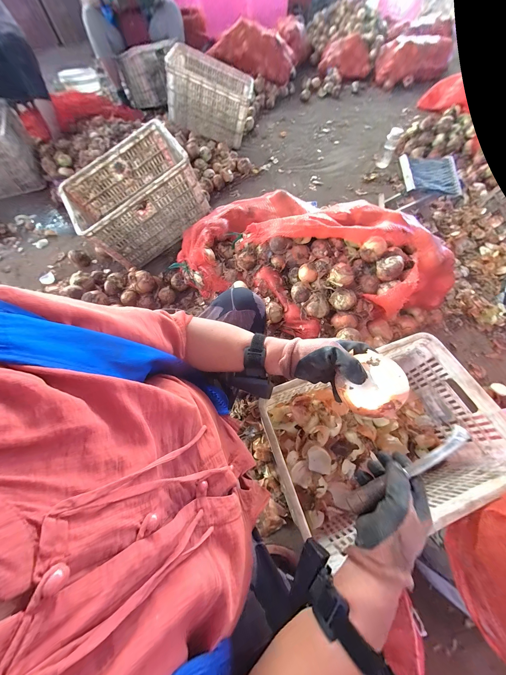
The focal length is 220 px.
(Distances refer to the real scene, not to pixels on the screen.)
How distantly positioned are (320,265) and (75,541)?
0.833 metres

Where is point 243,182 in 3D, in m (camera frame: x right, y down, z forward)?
(-0.060, -0.963, 1.335)

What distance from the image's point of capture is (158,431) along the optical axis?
0.231 metres

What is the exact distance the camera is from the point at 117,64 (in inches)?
44.79

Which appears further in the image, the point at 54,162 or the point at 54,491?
the point at 54,162

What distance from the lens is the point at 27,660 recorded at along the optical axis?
0.331ft

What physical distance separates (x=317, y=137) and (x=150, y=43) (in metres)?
1.065

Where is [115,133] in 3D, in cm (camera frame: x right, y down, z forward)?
(-77.3, -114.7, 121.0)

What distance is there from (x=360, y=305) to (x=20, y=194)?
1730 millimetres

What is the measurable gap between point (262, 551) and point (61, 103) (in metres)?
2.023

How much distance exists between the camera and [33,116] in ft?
4.024

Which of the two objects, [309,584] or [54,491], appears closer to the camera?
[54,491]

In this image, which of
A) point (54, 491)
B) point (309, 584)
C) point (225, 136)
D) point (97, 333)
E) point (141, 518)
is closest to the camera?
point (54, 491)

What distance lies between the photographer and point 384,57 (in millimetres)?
1653

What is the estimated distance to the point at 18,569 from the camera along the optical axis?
0.108 meters

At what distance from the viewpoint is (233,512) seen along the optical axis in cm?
24.6

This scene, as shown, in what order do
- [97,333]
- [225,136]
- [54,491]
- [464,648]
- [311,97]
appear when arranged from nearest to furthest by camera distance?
[54,491]
[97,333]
[464,648]
[225,136]
[311,97]

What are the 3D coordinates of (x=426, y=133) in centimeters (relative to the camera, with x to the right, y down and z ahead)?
(104.3, -122.7, 129.6)

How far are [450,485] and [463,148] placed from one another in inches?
71.61

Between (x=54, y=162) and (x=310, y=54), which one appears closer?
(x=54, y=162)

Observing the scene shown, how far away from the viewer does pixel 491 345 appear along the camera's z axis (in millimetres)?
862

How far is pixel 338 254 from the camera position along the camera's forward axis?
785 millimetres

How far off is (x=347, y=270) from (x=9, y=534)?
81.8 centimetres
